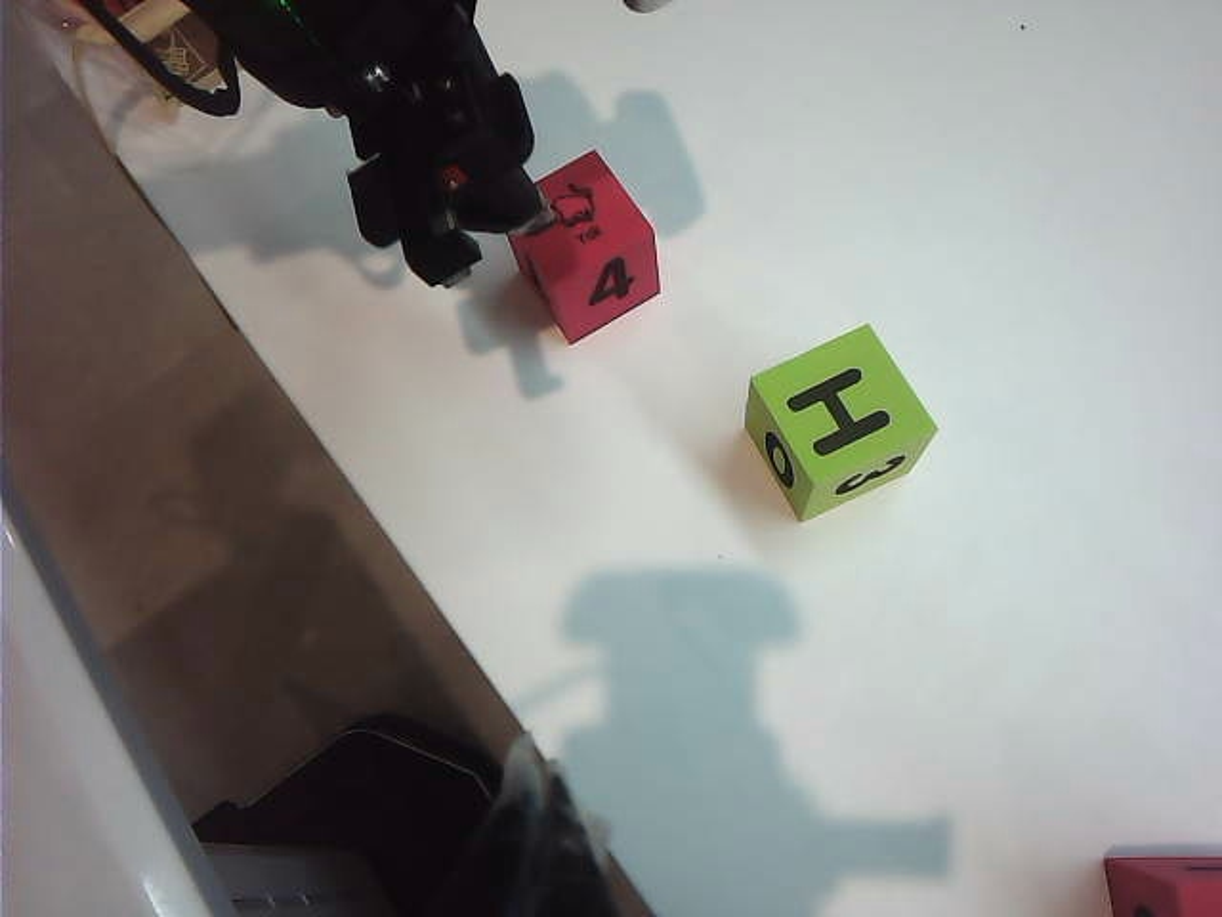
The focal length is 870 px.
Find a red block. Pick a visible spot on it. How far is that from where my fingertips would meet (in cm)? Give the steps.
Where the fingertips would meet: pixel (540, 794), depth: about 9.6 cm
Red block: pixel (592, 262), depth: about 35.8 cm
Ahead = object depth - fingertip depth = 35.8 - 9.6 = 26.2 cm
Right of the fingertips: about -0.3 cm
Down from the fingertips: about -11.7 cm
Distance = sqrt(ahead^2 + right^2 + down^2) = sqrt(26.2^2 + (-0.3)^2 + (-11.7)^2) = 28.7 cm
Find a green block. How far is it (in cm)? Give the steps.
Position in the image: (837, 421)
Edges: (764, 455), (909, 386)
Size in pixels = sqrt((909 - 764)^2 + (455 - 386)^2) = 161 px
Physical size: about 6.3 cm
Distance from the camera = focal length * physical size / size in pixels = 870 * 6.3 / 161 = 34.0 cm
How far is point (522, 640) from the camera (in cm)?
35.7
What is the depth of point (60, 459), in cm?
127.4
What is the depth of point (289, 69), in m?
0.234
